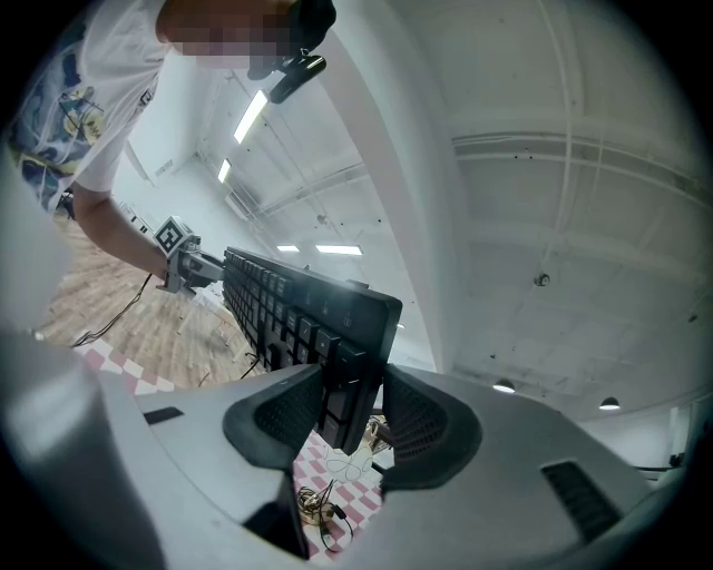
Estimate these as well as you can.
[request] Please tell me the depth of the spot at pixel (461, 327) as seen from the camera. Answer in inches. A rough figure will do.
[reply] Close to 156 inches.
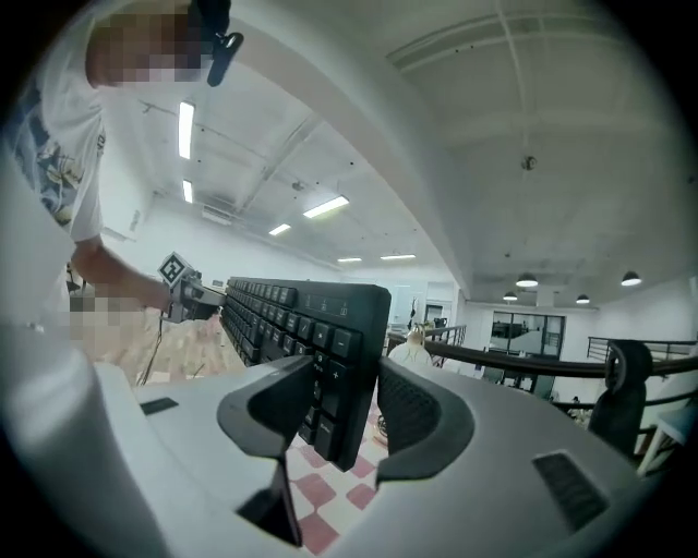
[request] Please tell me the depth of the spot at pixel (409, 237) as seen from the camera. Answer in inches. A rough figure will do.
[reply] Close to 217 inches.
